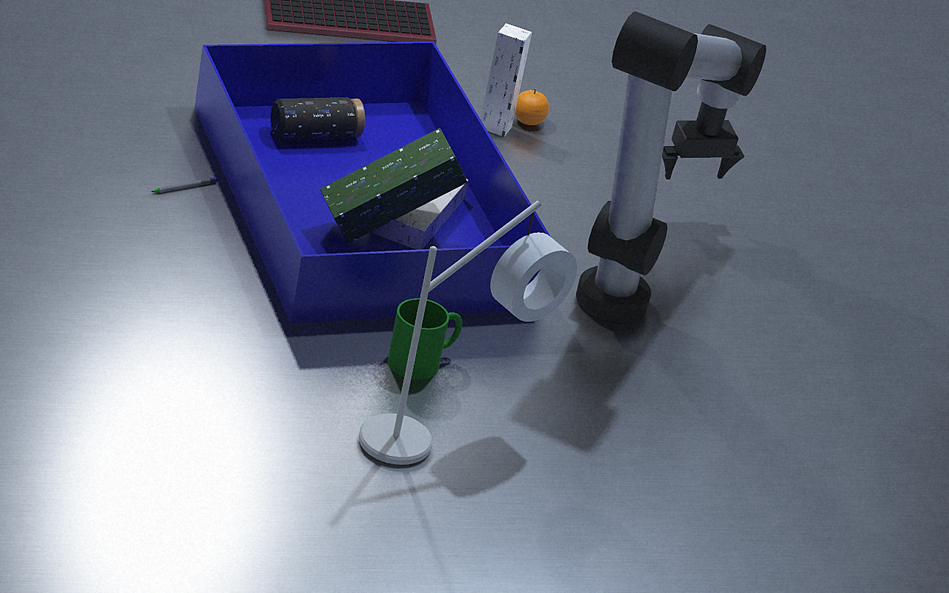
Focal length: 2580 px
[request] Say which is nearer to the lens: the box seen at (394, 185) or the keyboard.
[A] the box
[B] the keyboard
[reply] A
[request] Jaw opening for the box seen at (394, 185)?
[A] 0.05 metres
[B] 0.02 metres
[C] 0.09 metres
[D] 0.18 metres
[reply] C
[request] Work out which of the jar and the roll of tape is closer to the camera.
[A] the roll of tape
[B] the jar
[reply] A
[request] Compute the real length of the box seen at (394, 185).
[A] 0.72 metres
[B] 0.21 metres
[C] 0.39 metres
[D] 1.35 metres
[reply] B
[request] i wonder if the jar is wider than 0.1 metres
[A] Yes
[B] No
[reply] B
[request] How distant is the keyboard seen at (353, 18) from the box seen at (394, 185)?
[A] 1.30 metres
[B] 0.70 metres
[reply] B
